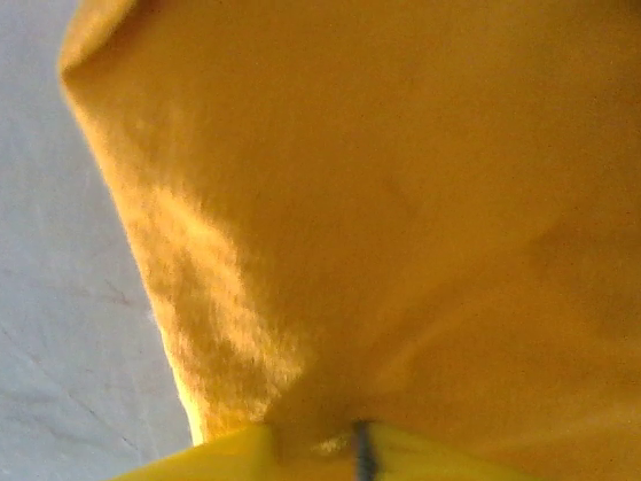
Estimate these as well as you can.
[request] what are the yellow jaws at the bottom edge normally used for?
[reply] they're normally used for gripping and picking things up.
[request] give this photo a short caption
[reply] close-up of sunlit orange-yellow fabric
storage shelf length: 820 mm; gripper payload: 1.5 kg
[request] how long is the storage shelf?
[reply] 820 mm
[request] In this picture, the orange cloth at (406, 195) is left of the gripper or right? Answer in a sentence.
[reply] Compared with the jaws, the orange cloth at (406, 195) is off to the right.
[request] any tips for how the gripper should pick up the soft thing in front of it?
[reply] pinch a fold and lift gently
